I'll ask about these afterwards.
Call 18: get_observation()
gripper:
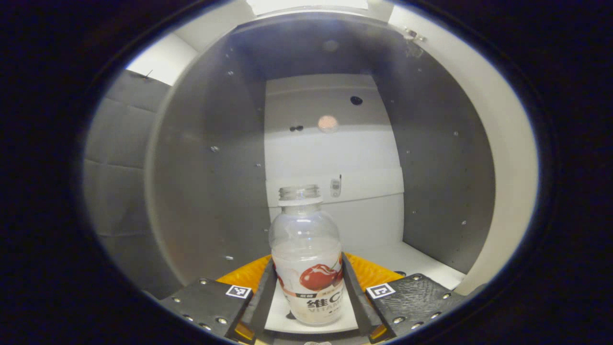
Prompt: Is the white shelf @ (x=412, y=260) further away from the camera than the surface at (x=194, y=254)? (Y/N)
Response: Y.

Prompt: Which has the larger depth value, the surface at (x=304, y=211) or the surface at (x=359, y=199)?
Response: The surface at (x=359, y=199).

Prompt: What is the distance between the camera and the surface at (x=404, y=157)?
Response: Approximately 342 millimetres.

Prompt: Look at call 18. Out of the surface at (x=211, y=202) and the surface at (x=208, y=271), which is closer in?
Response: The surface at (x=208, y=271).

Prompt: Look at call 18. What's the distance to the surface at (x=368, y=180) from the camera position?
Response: Approximately 379 millimetres.

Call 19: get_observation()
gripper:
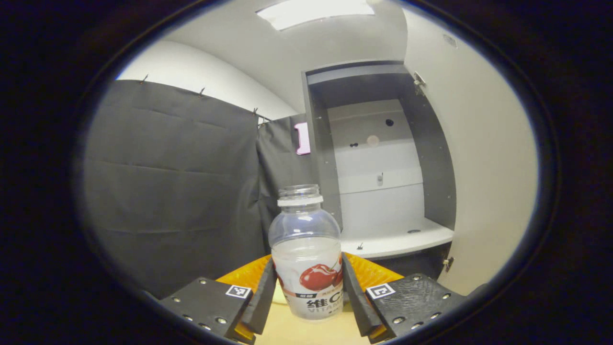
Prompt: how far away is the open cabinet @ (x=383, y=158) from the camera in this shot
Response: Approximately 574 millimetres.

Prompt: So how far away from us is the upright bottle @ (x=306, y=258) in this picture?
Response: Approximately 95 millimetres.

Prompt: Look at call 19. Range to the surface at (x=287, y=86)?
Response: Approximately 2237 millimetres.

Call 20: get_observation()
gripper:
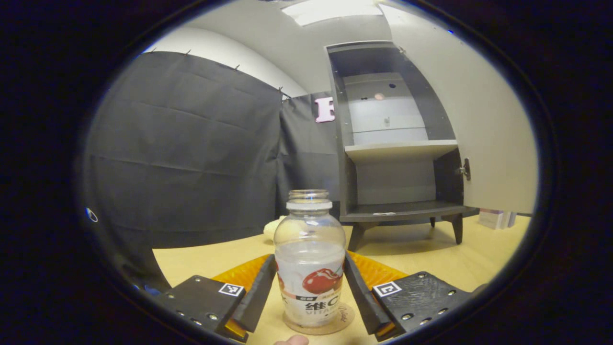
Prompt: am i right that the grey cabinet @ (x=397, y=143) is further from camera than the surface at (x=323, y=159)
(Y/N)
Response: N.

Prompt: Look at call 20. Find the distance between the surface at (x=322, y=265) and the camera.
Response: Approximately 98 millimetres.

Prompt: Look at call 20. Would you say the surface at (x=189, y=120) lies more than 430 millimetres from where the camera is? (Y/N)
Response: Y.

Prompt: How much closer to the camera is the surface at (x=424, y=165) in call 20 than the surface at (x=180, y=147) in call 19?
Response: 187 millimetres.

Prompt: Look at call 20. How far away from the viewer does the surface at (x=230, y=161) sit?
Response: Approximately 962 millimetres.

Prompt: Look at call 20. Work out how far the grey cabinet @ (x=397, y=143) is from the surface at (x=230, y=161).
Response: Approximately 982 millimetres.

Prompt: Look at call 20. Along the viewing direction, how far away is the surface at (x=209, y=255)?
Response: Approximately 335 millimetres.

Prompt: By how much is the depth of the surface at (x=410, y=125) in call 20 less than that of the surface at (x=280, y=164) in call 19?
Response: 668 millimetres.

